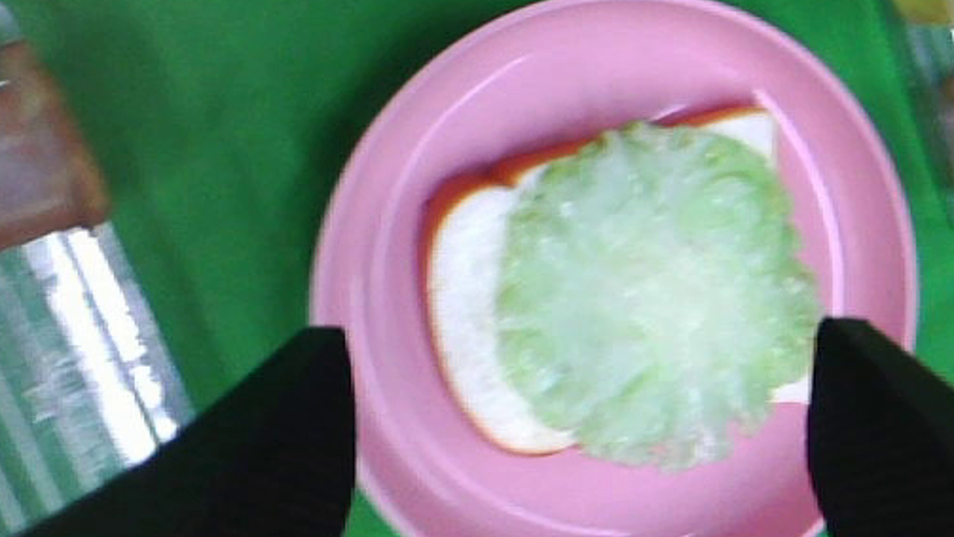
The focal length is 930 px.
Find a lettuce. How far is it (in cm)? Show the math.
Position in the image: (660, 298)
Edges: (641, 463), (678, 127)
Size in pixels = sqrt((678 - 641)^2 + (463 - 127)^2) = 338 px
True size: about 11.4 cm
Depth = focal length * true size / size in pixels = 930 * 11.4 / 338 = 31.4 cm
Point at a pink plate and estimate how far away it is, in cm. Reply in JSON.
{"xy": [568, 534], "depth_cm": 31.9}
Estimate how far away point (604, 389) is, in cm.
30.5
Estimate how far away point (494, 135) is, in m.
0.310
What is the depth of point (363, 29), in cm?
30.3
